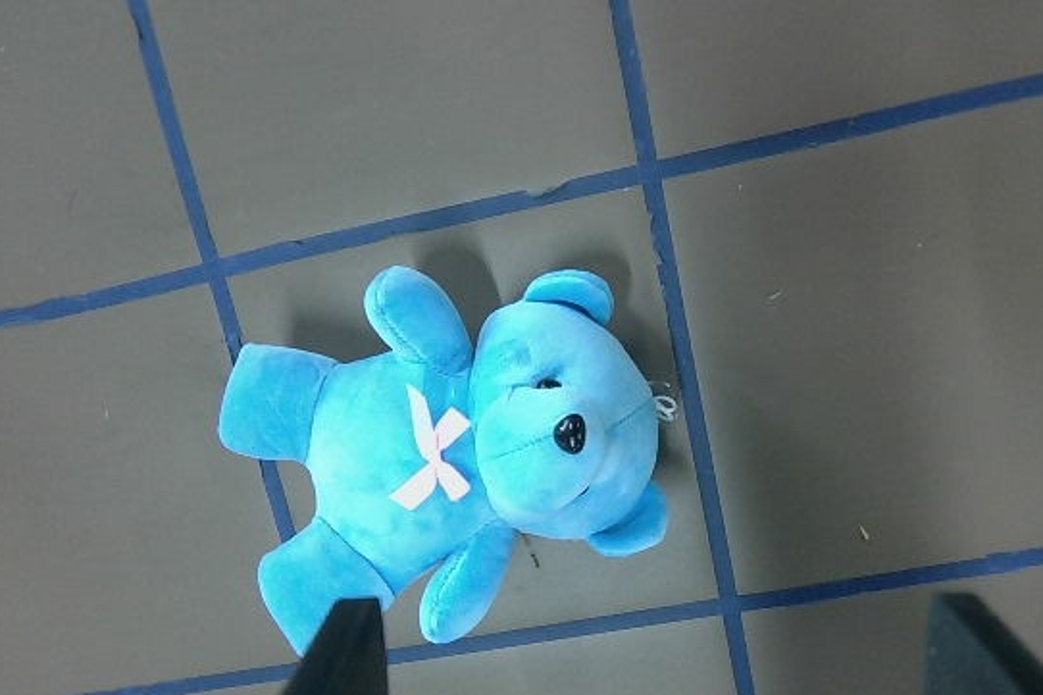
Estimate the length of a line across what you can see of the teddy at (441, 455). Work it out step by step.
Physical size ≈ 16.0 cm
Edge pixels: (371, 281), (496, 592)
Size in pixels = √((496 − 371)² + (592 − 281)²) = 335 px
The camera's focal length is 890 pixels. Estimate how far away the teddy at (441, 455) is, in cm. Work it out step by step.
Distance = focal length × physical size / size in pixels = 890 × 16.0 / 335 = 42.5 cm
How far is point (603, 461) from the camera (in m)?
0.399
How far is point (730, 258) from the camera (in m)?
0.447
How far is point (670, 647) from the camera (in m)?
0.480
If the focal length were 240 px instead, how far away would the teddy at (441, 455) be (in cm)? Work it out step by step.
Distance = focal length × physical size / size in pixels = 240 × 16.0 / 335 = 11.5 cm
